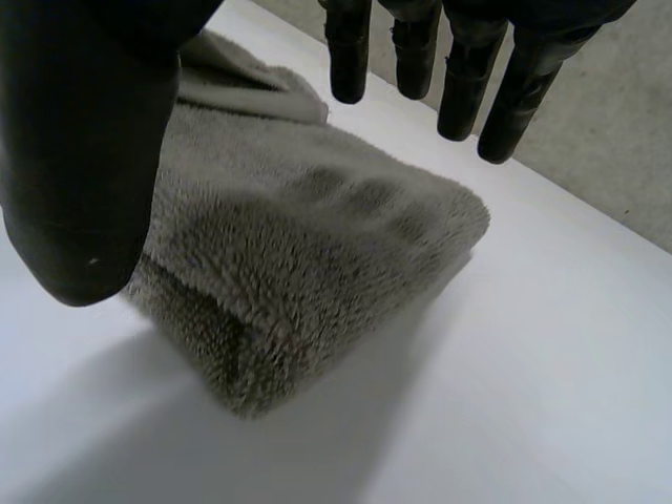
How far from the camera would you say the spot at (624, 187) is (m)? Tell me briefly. Around 0.575 metres.
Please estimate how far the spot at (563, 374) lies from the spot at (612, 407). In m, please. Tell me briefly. ~0.042 metres
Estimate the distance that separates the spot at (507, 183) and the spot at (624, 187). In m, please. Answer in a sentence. It's about 0.183 metres.
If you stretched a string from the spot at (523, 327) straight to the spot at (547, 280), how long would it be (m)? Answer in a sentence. My estimate is 0.083 metres.
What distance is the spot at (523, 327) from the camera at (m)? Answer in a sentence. That's 0.348 metres.
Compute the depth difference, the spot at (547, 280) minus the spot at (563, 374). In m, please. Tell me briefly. Roughly 0.080 metres.
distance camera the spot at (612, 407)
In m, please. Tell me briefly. Somewhere near 0.316 metres.
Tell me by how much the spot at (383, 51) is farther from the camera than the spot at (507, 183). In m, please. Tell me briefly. About 0.159 metres.
